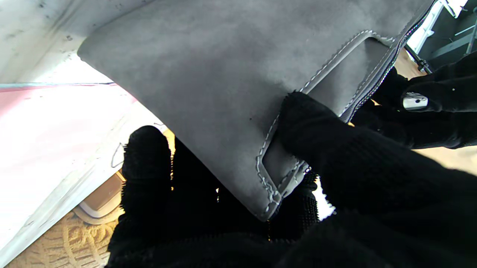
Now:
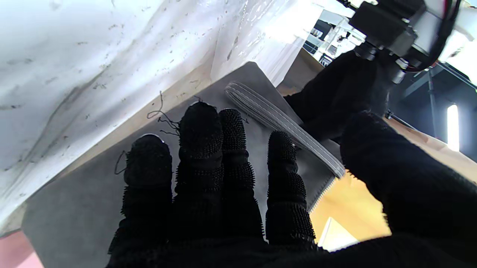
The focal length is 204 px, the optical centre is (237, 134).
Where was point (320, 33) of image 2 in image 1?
out of view
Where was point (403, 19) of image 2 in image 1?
out of view
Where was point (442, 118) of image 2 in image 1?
hidden
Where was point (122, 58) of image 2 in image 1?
out of view
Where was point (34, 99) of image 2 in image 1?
out of view
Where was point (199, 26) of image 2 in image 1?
out of view
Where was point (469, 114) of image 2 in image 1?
out of view
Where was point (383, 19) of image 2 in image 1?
out of view
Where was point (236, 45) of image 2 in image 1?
out of view
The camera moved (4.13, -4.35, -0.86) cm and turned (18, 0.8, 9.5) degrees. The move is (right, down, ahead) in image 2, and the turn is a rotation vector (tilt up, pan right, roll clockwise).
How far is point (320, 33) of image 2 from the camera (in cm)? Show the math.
Same point in image 1: out of view, so can't triangulate
Depth by eye ≈ 270.4 cm
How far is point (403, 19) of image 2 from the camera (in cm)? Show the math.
Same point in image 1: out of view, so can't triangulate
Depth by eye ≈ 14.4 cm
